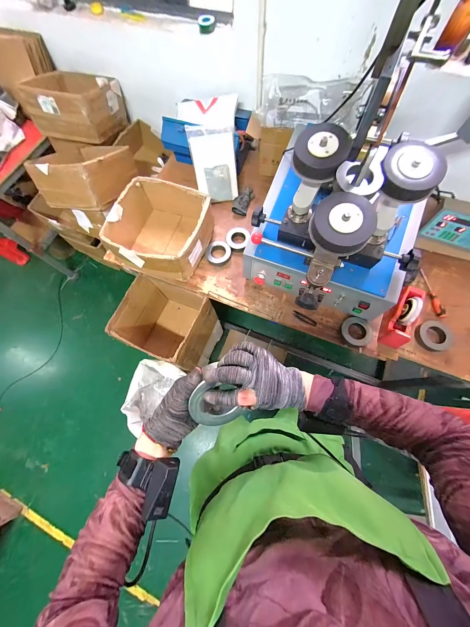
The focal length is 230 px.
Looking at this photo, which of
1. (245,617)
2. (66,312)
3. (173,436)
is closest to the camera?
(245,617)

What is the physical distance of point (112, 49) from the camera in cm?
106.1

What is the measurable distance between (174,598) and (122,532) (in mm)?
137

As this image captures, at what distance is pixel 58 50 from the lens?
45.46 inches

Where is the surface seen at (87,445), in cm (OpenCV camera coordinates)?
(-89.1, 79.4, 137.7)

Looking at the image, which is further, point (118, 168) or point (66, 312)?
point (66, 312)

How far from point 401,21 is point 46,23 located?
5.306 feet

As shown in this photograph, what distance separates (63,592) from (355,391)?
436 millimetres

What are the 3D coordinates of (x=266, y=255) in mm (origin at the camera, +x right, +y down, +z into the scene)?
(106, -193, 755)

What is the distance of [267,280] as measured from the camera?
0.839m

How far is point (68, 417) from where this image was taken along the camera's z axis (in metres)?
1.402

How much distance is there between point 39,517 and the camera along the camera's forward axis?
1.263 metres

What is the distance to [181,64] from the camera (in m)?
1.016

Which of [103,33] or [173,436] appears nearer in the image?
[173,436]

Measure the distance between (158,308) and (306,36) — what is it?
1.177 m

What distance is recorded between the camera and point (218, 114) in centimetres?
93.4

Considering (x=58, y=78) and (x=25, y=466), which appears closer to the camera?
(x=58, y=78)

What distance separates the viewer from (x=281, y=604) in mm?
180

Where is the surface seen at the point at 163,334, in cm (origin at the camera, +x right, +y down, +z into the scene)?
(-36.5, 10.7, 115.9)

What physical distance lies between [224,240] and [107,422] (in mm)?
1343

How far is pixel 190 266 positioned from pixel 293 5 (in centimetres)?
88.0

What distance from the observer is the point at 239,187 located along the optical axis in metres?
1.063

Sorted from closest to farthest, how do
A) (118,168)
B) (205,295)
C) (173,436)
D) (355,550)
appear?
(355,550) → (173,436) → (205,295) → (118,168)
